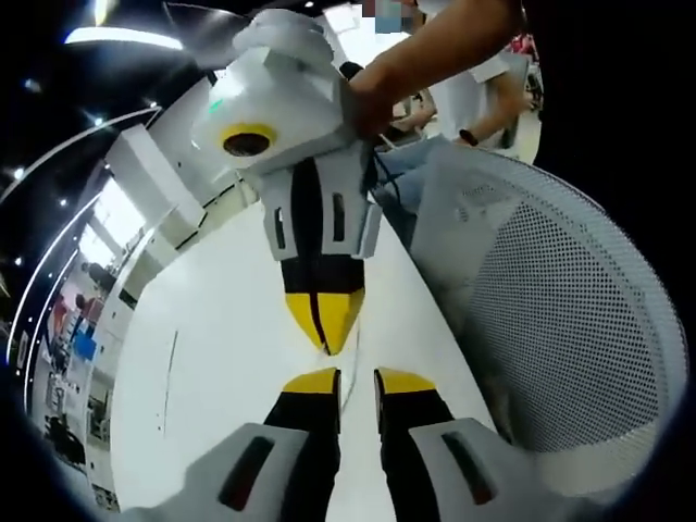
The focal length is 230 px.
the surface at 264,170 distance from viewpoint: 12.9 centimetres
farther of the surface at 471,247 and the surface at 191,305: the surface at 191,305
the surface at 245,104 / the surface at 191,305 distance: 60.7 centimetres
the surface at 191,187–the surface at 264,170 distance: 499.6 centimetres
